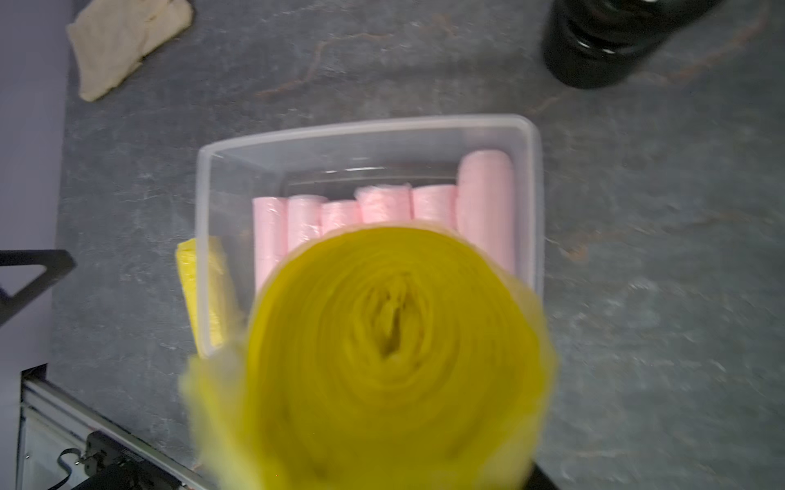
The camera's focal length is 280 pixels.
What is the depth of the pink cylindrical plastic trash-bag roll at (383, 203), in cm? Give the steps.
Real span ≈ 4.7 cm
Opposite edges: (359, 205), (410, 202)
Span in pixels = √((410 - 359)² + (205 - 202)²) = 51 px
Depth = focal length × real span / span in pixels = 280 × 4.7 / 51 = 25.8 cm
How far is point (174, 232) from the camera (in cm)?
39.6
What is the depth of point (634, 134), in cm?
23.9
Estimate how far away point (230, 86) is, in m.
0.360
